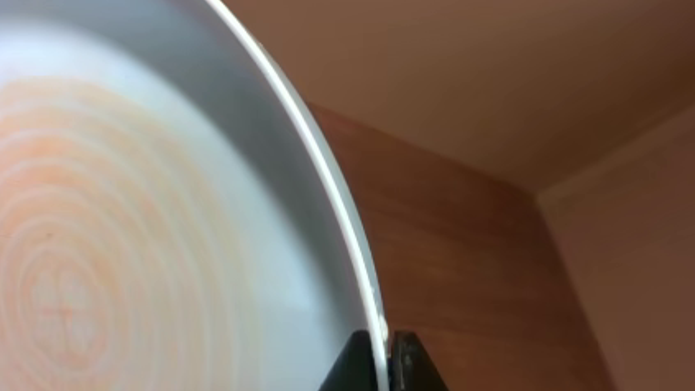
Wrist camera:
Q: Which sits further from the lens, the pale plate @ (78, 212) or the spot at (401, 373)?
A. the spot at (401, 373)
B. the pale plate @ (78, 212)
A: B
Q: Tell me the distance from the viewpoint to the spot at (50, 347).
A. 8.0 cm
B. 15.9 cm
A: B
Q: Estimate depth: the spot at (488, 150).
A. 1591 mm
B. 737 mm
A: B
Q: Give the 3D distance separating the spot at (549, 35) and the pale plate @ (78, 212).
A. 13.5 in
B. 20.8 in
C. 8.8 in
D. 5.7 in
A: B
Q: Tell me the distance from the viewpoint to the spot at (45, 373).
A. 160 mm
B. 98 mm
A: A
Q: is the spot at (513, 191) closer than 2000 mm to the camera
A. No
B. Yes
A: B
